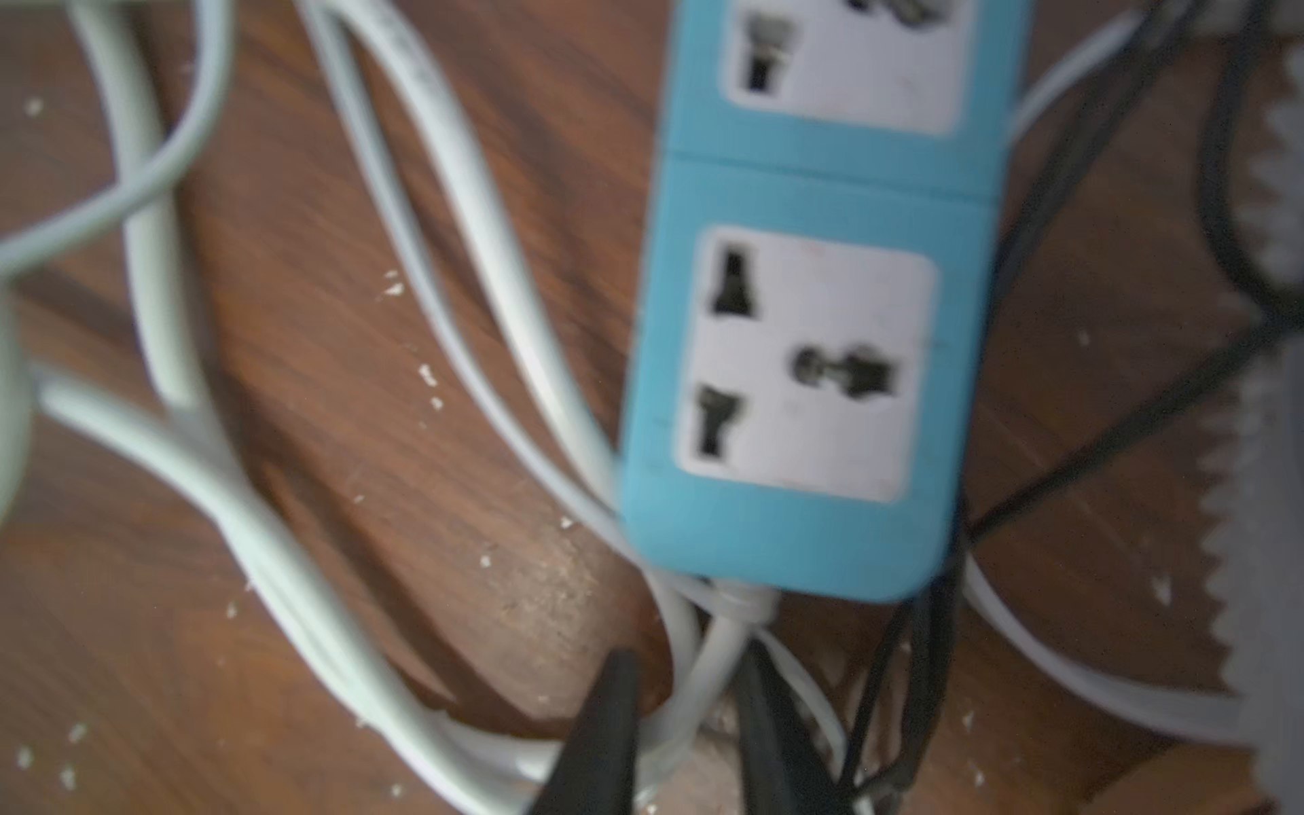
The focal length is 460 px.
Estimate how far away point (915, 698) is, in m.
0.088
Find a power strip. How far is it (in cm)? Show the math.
Location: (830, 176)
Edge pixels: (645, 255), (985, 305)
Span in the image = √((985 − 645)² + (305 − 255)²) = 344 px
True span ≈ 5.1 cm
Distance = focal length × true span / span in the image = 460 × 5.1 / 344 = 6.8 cm
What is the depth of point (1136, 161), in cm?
9.2
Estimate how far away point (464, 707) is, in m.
0.105
